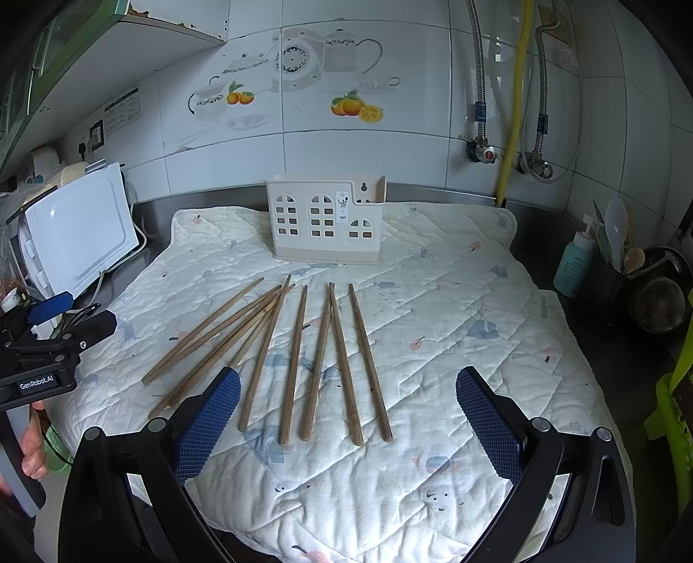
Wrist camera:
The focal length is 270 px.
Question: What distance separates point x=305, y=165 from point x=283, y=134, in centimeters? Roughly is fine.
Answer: 8

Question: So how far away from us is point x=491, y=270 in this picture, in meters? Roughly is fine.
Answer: 0.44

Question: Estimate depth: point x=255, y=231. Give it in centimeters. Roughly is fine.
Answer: 55

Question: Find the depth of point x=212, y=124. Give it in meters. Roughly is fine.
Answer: 0.45

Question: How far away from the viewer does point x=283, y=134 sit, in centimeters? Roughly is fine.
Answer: 46

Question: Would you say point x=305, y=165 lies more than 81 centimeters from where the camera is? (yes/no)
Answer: No.

